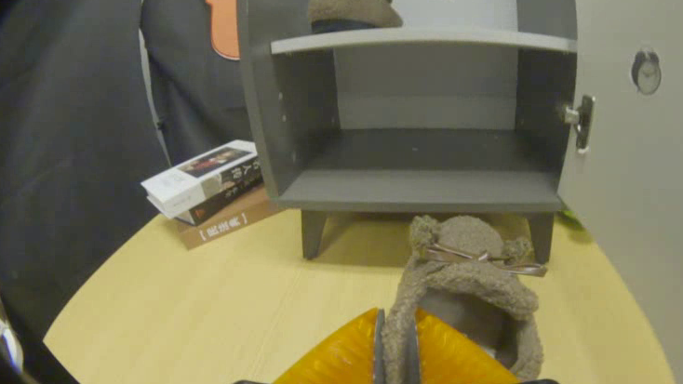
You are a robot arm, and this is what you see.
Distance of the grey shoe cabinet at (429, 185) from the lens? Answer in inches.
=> Approximately 13.2 in
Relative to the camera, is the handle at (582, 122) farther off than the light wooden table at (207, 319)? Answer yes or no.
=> No
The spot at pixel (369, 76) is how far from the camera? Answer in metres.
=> Approximately 0.515 m
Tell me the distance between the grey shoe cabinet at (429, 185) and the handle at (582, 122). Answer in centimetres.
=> Approximately 18.6 cm
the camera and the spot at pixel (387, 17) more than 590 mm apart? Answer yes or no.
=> No
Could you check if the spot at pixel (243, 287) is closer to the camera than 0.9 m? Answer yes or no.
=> Yes
